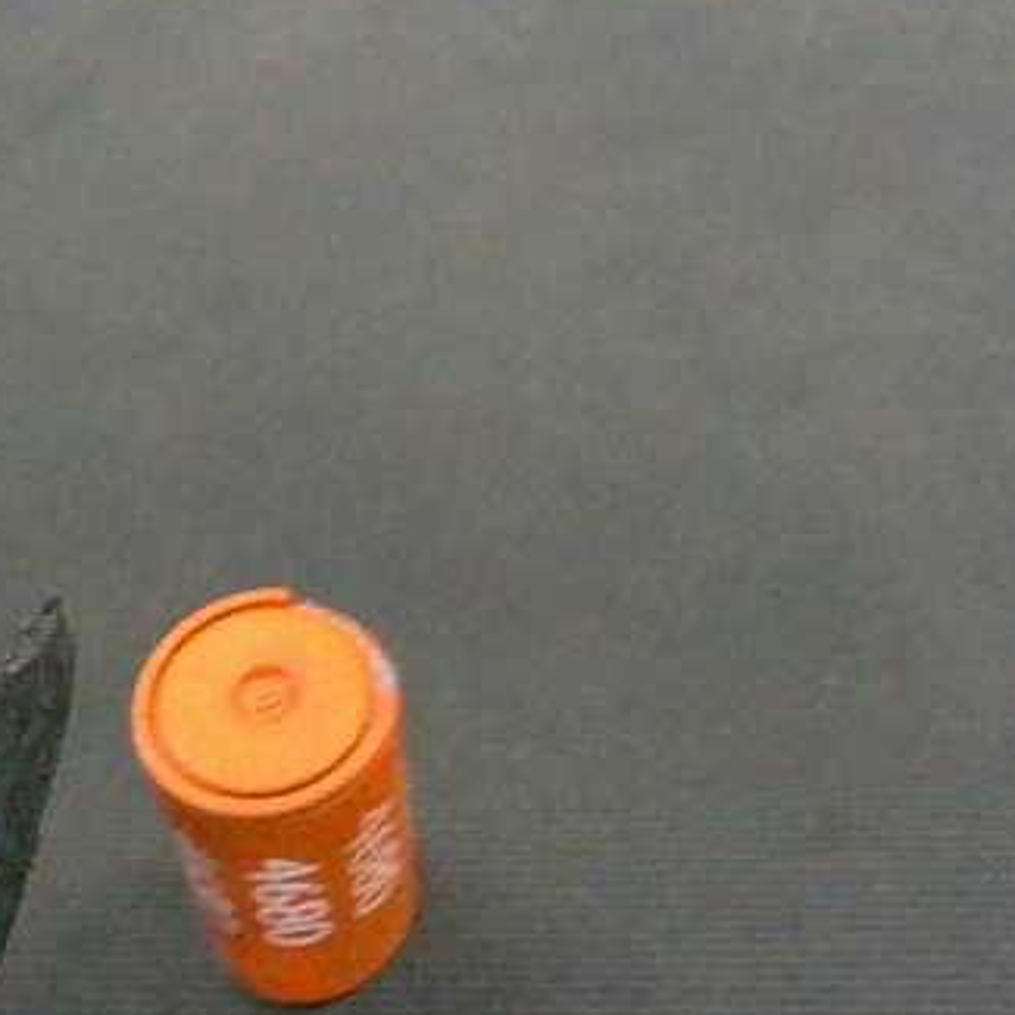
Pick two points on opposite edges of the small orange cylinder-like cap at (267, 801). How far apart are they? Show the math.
True size ~ 4.0 cm
Opposite edges: (176, 837), (400, 751)
Apparent size = sqrt((400 - 176)**2 + (837 - 751)**2) = 240 px
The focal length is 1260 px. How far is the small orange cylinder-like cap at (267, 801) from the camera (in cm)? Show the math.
Distance = focal length * true size / apparent size = 1260 * 4.0 / 240 = 21.0 cm
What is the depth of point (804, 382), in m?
0.40
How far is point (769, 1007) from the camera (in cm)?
25.3
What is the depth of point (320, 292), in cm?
43.9
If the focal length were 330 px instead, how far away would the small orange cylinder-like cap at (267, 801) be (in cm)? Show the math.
Distance = focal length * true size / apparent size = 330 * 4.0 / 240 = 5.5 cm
